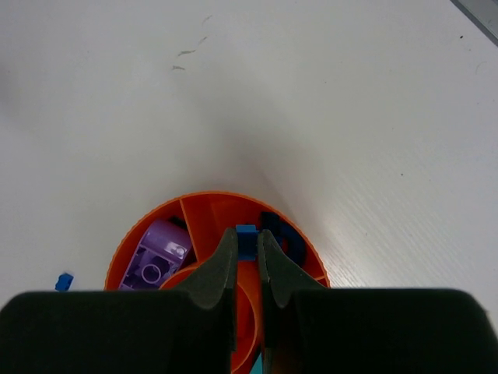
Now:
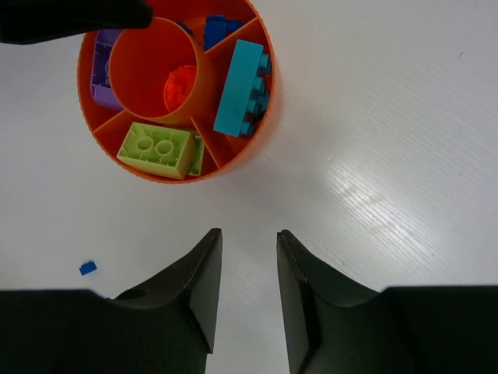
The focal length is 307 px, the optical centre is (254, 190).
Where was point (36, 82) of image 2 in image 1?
[51, 198]
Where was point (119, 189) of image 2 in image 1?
hidden
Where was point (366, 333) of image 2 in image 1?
on the gripper
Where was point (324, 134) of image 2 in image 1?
hidden
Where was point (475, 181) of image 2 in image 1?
out of view
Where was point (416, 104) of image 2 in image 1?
hidden
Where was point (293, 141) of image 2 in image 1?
hidden
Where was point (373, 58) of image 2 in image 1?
[416, 280]
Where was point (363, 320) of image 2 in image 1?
on the gripper
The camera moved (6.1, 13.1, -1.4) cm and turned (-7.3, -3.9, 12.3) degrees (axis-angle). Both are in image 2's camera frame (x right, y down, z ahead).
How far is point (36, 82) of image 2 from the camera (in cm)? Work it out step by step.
In image 1: (51, 198)
Lens distortion: small
Without the rotation = (51, 198) rotated by (7.3, 3.9, -12.3) degrees = (82, 199)
Shift in y = 199 − 82 = 117 px
Pixels from centre = 199 − 190 = 9 px
Depth = (focal length × move down − pixels from centre × move ahead) / shift = (307 × 13.1 − 9 × (-1.4)) / 117 = (4021.7 − (-12.6)) / 117 = 4034.3 / 117 = 34.5 cm
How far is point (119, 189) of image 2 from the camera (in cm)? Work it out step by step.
In image 1: hidden, so can't triangulate
Depth by eye ≈ 33.3 cm
